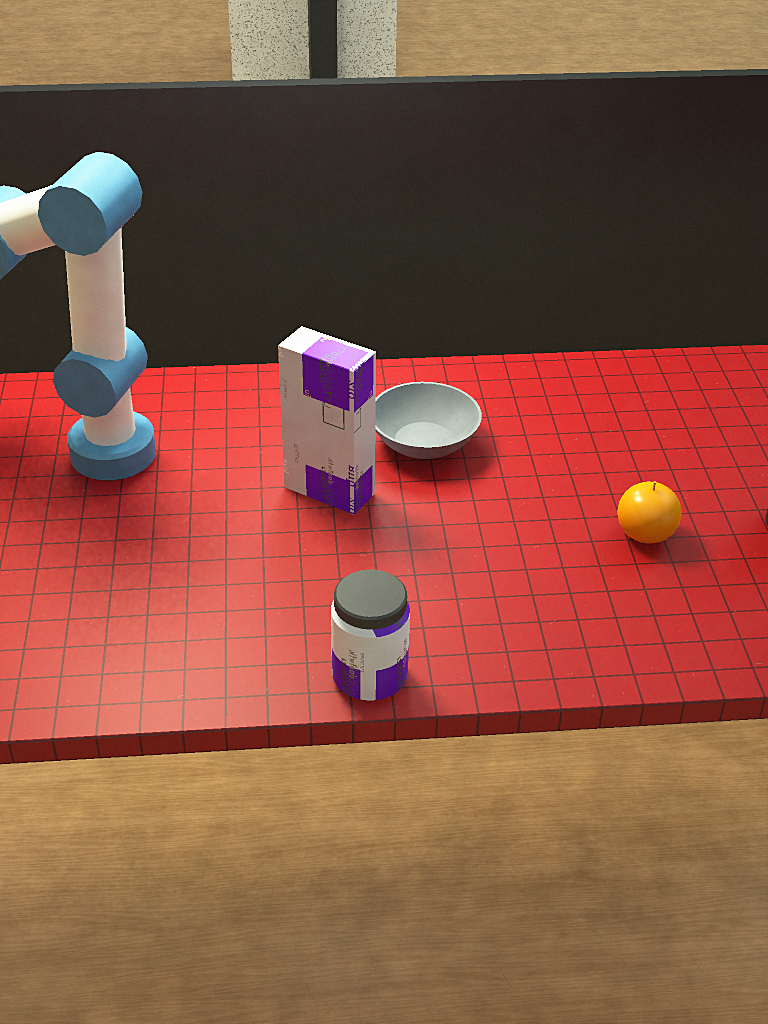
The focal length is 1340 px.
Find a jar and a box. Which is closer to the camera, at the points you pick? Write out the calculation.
Jar: at (370, 635), depth: about 113.2 cm
Box: at (328, 418), depth: about 132.7 cm
Compare the depths: 113.2 < 132.7
Closer: jar
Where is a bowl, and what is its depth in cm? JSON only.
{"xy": [426, 419], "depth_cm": 150.9}
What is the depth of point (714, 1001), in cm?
187.4
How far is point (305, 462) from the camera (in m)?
1.381
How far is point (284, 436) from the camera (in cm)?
137.6
